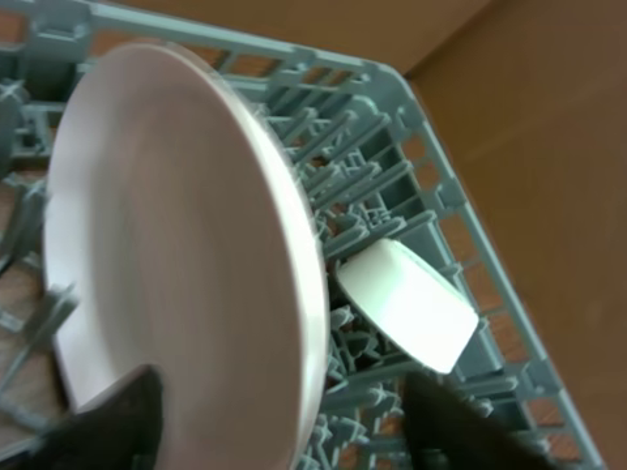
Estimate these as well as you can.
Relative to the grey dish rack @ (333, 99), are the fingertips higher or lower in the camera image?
Lower.
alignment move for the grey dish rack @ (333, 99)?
Right by 5.1 cm / up by 1.4 cm.
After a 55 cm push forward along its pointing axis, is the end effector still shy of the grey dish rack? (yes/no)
No.
